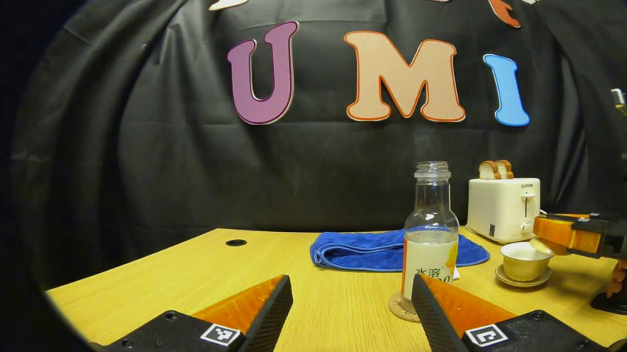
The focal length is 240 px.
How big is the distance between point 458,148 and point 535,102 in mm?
423

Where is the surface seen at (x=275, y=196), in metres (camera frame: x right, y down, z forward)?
(-0.107, 0.063, 0.635)

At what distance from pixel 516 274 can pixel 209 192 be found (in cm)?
72.7

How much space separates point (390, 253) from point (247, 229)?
1.396 ft

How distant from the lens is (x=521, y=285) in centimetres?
18.3

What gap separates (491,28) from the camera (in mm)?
500

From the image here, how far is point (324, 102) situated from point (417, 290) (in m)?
0.546

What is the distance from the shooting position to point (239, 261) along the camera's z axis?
419 mm

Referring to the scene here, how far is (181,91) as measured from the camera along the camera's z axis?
613 millimetres

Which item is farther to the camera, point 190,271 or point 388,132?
point 388,132

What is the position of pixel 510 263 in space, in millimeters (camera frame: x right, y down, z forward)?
(250, 133, 205)

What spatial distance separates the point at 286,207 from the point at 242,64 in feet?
1.549

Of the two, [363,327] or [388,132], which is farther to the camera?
[388,132]

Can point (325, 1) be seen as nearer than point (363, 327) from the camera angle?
No

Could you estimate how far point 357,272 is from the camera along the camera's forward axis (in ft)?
1.172

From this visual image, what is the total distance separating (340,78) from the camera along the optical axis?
0.564m

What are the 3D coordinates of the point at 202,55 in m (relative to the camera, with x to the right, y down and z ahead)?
(-0.380, -0.432, 0.607)

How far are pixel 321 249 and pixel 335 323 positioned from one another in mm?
187

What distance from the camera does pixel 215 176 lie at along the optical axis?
63.5 cm

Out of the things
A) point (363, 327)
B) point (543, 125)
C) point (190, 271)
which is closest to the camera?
point (363, 327)

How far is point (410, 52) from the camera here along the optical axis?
53.4 centimetres

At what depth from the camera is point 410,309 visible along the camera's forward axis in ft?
0.711

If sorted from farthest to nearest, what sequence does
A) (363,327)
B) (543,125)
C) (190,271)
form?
(543,125)
(190,271)
(363,327)
